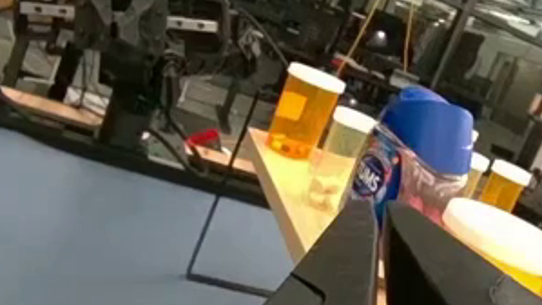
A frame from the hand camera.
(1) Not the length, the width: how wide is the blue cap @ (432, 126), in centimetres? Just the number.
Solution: 4.4
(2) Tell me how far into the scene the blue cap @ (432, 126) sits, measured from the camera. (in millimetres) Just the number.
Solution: 290
